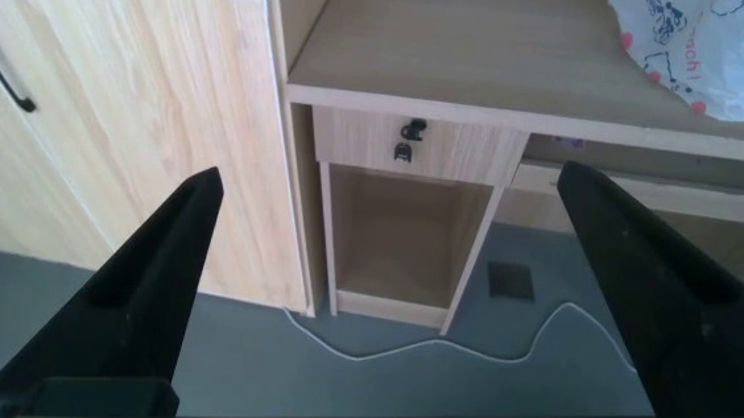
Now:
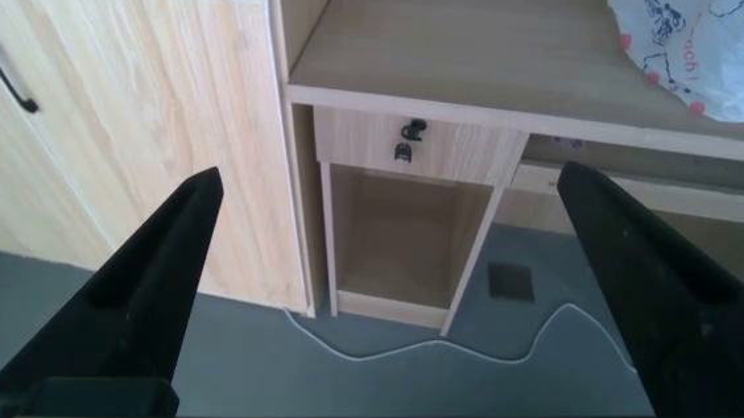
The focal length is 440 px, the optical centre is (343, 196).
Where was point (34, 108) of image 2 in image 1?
[32, 108]
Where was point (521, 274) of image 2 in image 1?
[521, 274]
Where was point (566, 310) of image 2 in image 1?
[566, 309]
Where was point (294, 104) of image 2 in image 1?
[293, 104]
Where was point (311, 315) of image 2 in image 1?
[311, 315]
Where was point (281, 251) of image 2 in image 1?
[281, 251]
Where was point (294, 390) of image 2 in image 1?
[294, 390]
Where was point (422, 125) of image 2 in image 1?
[422, 125]
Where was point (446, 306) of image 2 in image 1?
[446, 306]
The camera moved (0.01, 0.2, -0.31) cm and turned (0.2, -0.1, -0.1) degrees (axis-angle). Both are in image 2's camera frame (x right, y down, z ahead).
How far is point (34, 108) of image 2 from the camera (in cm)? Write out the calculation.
Match in image 1: (32, 108)
Lens distortion: small
With the camera's turn undone = (32, 108) rotated by (-0.2, 0.1, 0.1) degrees = (34, 109)
Disparity in y = 109 - 108 = 1 px, too small to triangulate
Estimated depth ~ 66.4 cm
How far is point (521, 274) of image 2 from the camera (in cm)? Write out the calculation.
Match in image 1: (521, 274)
Lens distortion: small
With the camera's turn undone = (521, 274) rotated by (-0.2, 0.1, 0.1) degrees = (522, 276)
Disparity in y = 276 - 274 = 2 px, too small to triangulate
Estimated depth ~ 114.4 cm
